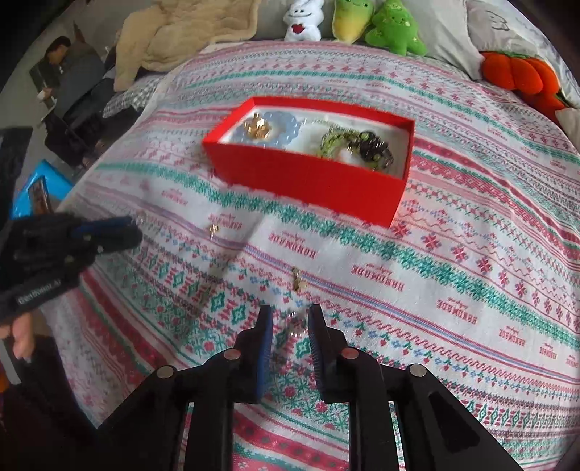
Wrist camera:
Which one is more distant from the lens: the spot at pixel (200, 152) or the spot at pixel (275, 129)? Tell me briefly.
The spot at pixel (200, 152) sits farther back.
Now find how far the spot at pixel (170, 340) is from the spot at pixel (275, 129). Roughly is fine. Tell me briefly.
Roughly 21 cm in a straight line.
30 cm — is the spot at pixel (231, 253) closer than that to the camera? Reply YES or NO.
YES.
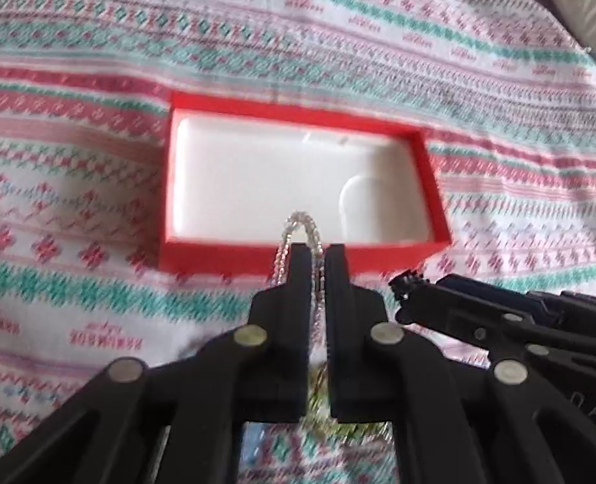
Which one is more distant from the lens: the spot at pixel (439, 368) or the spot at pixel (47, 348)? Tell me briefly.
The spot at pixel (47, 348) sits farther back.
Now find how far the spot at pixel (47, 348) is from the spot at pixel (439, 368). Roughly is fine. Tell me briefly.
Roughly 20 cm in a straight line.
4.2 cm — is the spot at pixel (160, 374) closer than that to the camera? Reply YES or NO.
NO.
